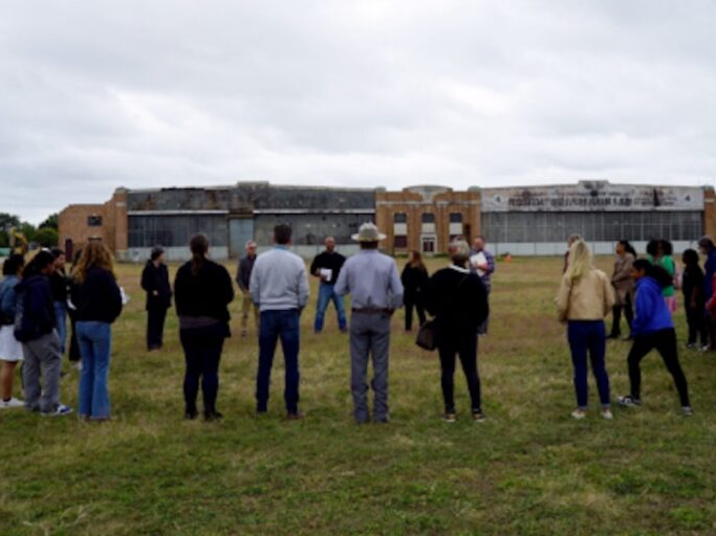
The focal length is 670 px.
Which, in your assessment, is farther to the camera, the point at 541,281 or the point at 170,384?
the point at 541,281

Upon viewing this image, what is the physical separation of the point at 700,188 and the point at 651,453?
245 ft

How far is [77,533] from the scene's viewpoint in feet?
13.6

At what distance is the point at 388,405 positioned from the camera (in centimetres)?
729

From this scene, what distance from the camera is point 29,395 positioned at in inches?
294

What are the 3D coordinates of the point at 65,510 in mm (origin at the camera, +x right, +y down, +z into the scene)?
(-1972, 1638, 4549)

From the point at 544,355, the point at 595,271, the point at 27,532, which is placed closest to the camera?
the point at 27,532

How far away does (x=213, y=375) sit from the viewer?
6.97 meters

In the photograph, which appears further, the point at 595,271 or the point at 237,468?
the point at 595,271

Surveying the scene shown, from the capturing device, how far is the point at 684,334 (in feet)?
42.0

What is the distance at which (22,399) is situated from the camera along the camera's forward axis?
8.10 metres

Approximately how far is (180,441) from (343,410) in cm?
185

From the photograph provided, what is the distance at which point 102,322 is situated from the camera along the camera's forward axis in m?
6.86

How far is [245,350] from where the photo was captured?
11.7m

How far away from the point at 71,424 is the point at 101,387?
1.49 feet

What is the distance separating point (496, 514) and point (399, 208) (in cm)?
6490

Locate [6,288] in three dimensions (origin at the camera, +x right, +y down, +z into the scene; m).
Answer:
(-3.89, 0.23, 7.49)

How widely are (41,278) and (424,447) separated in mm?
4442

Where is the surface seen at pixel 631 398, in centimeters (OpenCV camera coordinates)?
(302, 144, 726)

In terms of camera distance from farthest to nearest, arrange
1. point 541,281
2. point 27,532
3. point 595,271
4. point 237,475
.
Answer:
point 541,281
point 595,271
point 237,475
point 27,532

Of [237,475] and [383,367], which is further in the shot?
[383,367]

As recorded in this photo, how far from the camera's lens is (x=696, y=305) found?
35.2ft

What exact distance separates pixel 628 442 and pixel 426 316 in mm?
9148
